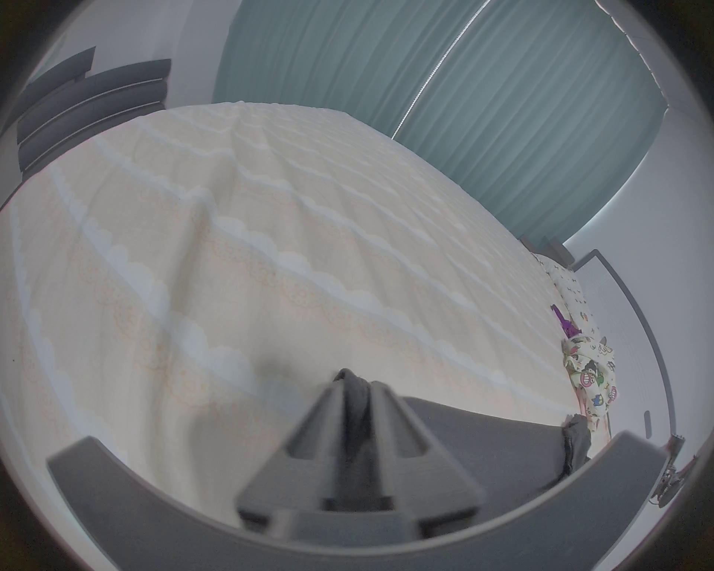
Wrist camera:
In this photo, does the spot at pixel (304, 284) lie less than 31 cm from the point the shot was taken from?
Yes.
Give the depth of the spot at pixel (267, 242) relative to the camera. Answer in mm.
131 mm from the camera.
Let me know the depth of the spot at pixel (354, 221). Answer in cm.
Roughly 19.4 cm.
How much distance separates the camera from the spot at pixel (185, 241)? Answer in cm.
Roughly 9.6 cm.
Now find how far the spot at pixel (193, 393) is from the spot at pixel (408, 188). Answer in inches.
~16.6 in
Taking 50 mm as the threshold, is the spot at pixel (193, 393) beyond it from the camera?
Yes.
